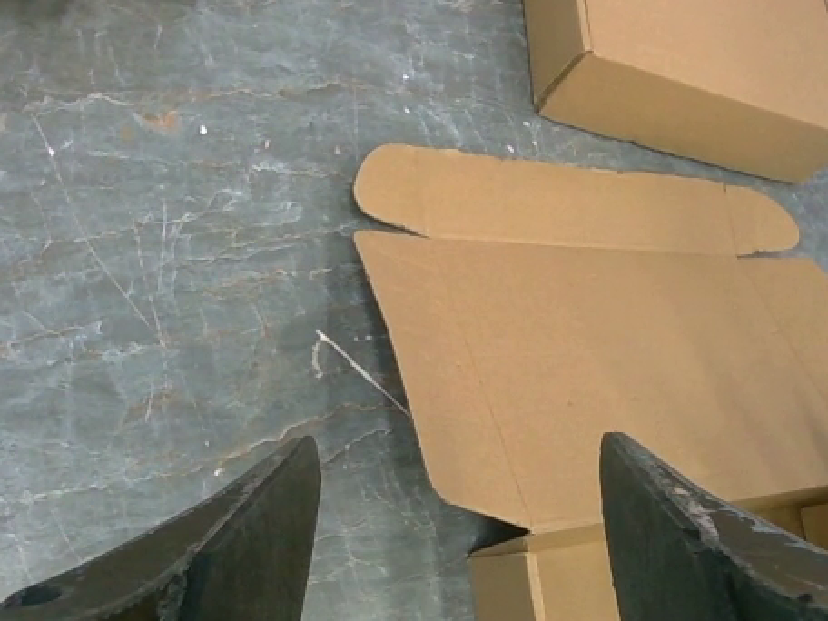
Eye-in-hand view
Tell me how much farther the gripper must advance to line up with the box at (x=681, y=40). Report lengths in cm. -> approximately 37.8 cm
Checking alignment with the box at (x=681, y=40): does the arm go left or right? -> right
